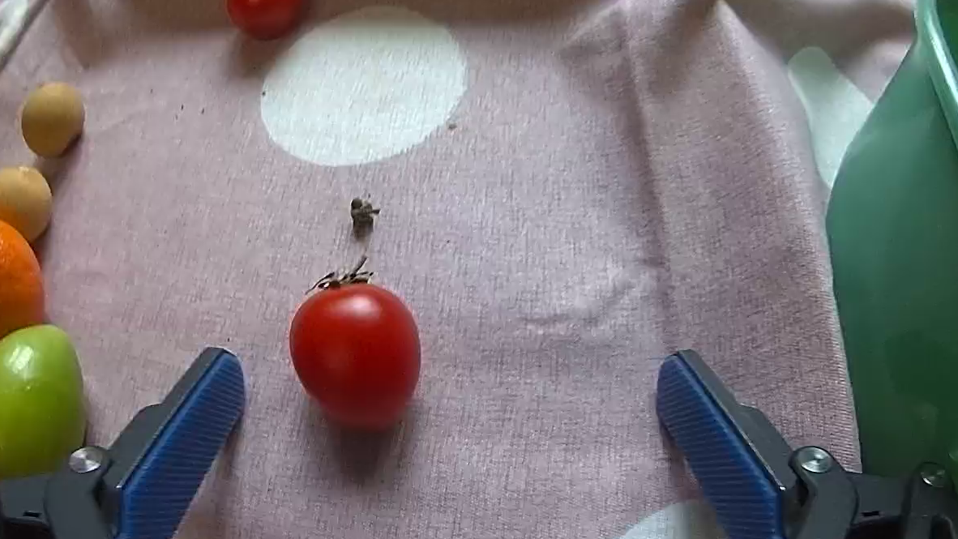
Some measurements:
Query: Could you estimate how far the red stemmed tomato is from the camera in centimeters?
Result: 9.0 cm
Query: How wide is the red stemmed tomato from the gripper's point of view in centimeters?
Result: 3.0 cm
